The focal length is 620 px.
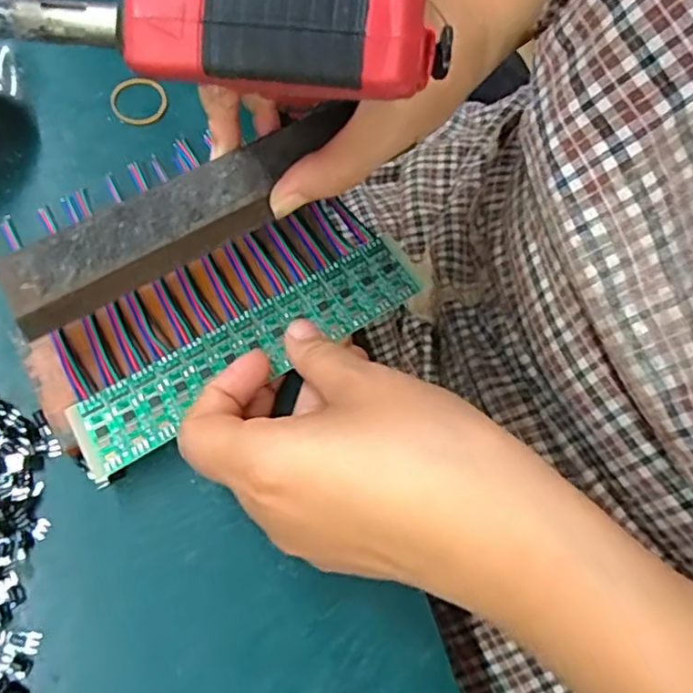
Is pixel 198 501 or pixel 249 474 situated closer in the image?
pixel 249 474

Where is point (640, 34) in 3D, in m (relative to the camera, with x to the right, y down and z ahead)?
(0.091, -0.100, 0.201)

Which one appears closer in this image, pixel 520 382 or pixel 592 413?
pixel 592 413

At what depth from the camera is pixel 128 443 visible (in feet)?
0.827

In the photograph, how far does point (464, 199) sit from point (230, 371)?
198 mm

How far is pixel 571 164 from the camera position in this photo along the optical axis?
0.758 ft

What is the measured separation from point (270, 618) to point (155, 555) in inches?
1.99

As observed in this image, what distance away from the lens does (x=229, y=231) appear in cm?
25.0

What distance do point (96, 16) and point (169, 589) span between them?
0.213 meters

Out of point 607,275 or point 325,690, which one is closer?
point 607,275

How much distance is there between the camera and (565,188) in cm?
23.5

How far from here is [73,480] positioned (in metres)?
0.260

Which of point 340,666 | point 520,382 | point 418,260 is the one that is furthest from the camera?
point 418,260

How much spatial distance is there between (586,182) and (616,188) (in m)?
0.011

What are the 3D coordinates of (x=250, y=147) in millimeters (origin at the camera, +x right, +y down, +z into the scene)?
(-42, -87, 259)

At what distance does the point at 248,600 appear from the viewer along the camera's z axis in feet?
0.859

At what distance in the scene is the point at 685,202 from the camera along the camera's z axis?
0.200 m

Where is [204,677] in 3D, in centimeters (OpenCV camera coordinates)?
(-5.6, 11.9, 25.2)

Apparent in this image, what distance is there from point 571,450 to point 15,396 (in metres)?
0.246

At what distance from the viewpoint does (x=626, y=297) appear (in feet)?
0.729

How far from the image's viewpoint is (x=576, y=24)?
22.1 cm

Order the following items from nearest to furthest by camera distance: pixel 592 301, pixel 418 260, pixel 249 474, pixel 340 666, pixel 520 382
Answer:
1. pixel 249 474
2. pixel 592 301
3. pixel 340 666
4. pixel 520 382
5. pixel 418 260

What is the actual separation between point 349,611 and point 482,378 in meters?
0.132
